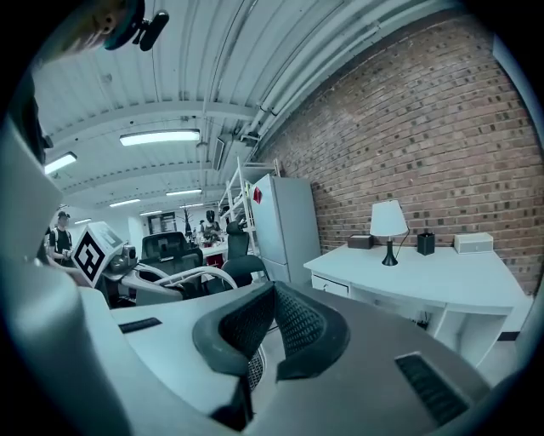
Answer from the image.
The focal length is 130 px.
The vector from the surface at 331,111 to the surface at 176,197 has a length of 536.6 centimeters.
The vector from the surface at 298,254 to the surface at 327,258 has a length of 35.3 centimeters.
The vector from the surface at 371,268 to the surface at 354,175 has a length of 82.4 centimeters.
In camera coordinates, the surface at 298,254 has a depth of 126.1 centimeters.
